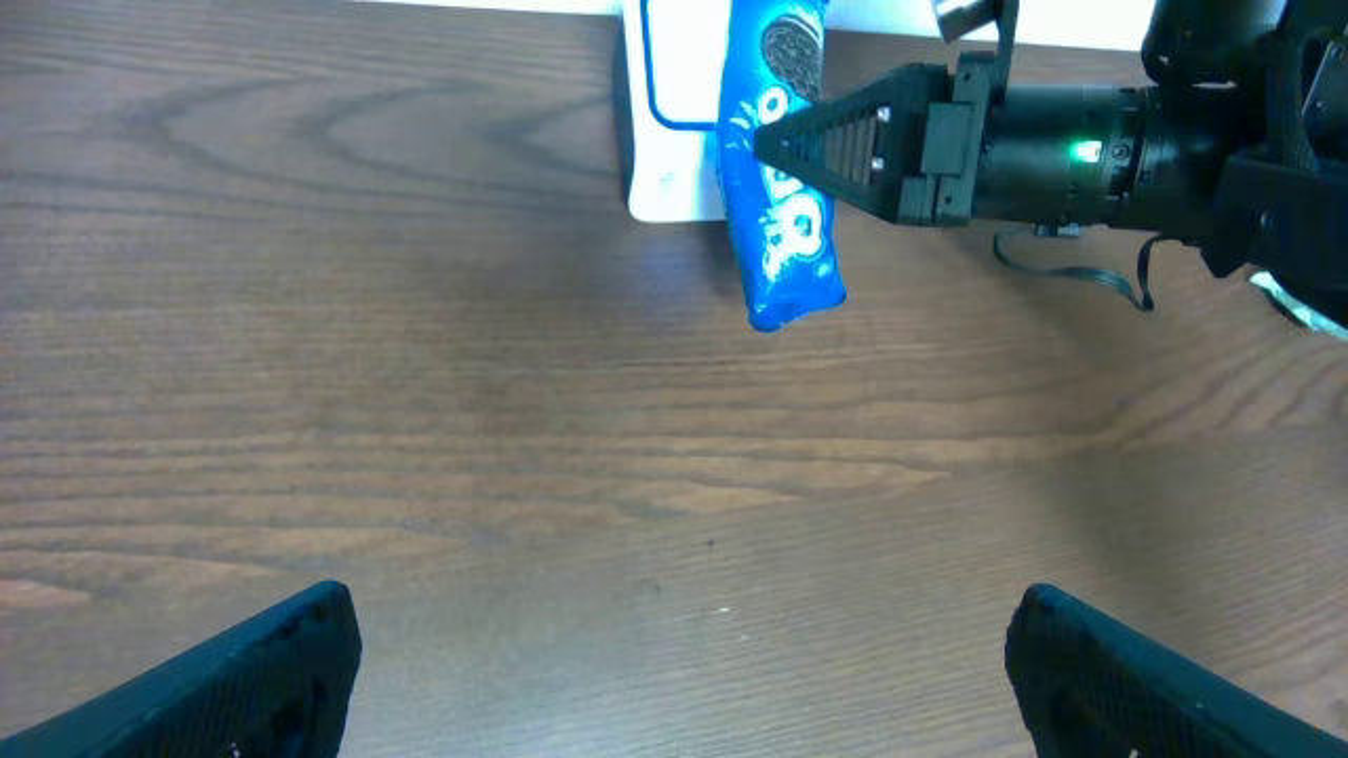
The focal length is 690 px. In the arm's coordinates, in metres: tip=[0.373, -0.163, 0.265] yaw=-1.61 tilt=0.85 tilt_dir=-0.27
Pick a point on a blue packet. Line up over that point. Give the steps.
Blue packet: at (780, 211)
Going straight down, the gripper lands at: (536, 636)
Error right in the image: about 0.092 m
Error up in the image: about 0.193 m
Image right, in the arm's axes = (cos(yaw), sin(yaw)) = (cos(-1.61), sin(-1.61)) = (-0.039, -0.999)
Image up, in the arm's axes = (-sin(yaw), cos(yaw)) = (0.999, -0.039)
Move = error right * image right + error up * image up = 0.092 * (-0.039, -0.999) + 0.193 * (0.999, -0.039) = (0.189, -0.099) m
Goal = tip + move = (0.373, -0.163) + (0.189, -0.099) = (0.562, -0.262) m
Length of the move = sqrt(0.189^2 + (-0.099)^2) = 0.213 m
Lined up before the move (within 0.02 m)? 0.213 >= 0.02, so no
